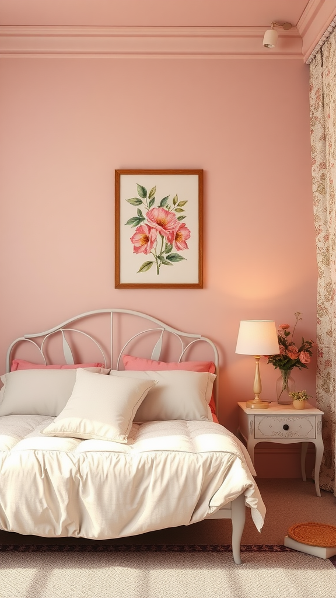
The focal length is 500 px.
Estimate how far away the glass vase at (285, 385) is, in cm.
346.3
